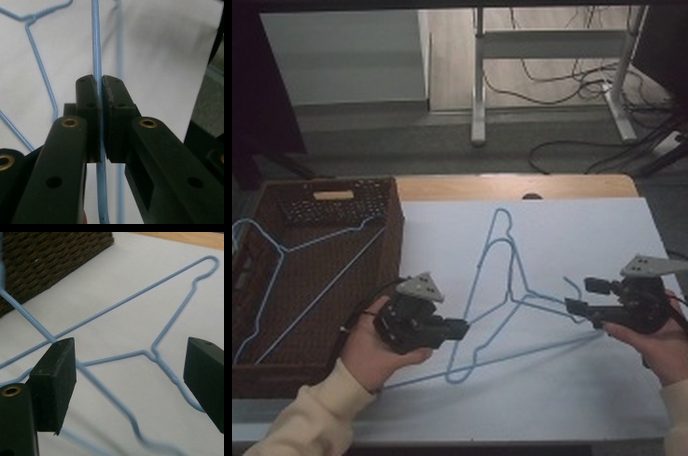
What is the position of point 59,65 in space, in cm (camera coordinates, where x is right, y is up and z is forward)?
(-6.7, 5.8, 25.0)

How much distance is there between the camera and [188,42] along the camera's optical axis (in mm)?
349

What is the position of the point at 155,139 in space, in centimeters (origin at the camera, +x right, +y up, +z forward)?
(1.5, -1.0, 7.3)

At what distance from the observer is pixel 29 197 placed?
0.05 metres

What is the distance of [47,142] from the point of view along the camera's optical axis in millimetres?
68

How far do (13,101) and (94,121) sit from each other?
159 millimetres

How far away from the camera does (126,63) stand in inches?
11.38

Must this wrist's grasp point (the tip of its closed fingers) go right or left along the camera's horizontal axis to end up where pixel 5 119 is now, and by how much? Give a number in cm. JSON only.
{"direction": "left", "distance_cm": 10.1}

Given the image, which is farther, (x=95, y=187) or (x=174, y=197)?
(x=95, y=187)

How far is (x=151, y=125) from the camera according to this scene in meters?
0.08

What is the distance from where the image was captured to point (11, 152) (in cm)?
6.4

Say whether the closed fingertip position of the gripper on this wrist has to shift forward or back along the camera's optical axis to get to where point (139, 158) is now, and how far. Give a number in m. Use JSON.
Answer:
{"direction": "back", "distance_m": 0.028}

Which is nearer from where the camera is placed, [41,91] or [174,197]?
[174,197]

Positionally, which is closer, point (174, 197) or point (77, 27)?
point (174, 197)

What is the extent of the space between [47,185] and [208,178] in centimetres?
4.3

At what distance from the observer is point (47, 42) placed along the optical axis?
25.8 cm

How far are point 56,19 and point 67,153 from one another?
0.27m

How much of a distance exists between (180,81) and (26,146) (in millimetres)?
230

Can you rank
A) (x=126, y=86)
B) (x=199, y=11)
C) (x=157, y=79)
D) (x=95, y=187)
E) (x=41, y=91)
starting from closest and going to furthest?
(x=95, y=187)
(x=41, y=91)
(x=126, y=86)
(x=157, y=79)
(x=199, y=11)

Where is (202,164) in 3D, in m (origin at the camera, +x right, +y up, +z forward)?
(0.026, -0.015, 0.063)

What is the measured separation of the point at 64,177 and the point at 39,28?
260 mm

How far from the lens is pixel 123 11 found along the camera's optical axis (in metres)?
0.33

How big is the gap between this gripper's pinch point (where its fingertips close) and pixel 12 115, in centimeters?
13.8

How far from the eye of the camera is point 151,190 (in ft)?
0.24

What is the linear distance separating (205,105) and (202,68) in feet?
3.19

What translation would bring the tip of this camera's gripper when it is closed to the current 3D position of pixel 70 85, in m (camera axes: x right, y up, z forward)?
(-0.042, 0.028, 0.137)

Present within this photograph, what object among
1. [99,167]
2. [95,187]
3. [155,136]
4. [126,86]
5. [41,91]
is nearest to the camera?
[155,136]
